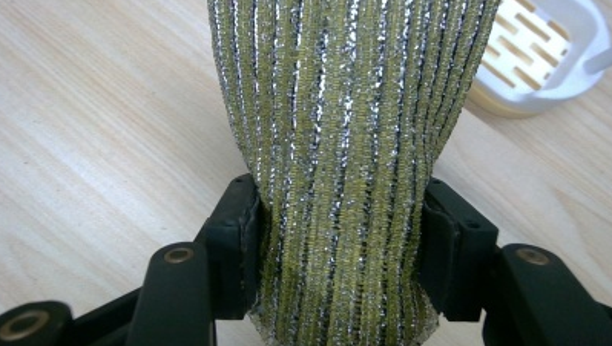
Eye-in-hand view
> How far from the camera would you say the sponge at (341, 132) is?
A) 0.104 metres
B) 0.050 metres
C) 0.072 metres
C
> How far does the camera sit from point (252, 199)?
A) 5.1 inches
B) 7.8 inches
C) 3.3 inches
C
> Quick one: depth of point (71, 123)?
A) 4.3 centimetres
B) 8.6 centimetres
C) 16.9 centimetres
C
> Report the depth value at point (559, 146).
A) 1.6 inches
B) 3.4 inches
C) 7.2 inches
C
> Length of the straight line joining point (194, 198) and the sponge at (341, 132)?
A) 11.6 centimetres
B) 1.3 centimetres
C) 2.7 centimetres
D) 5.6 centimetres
A
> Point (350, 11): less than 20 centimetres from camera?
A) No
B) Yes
B
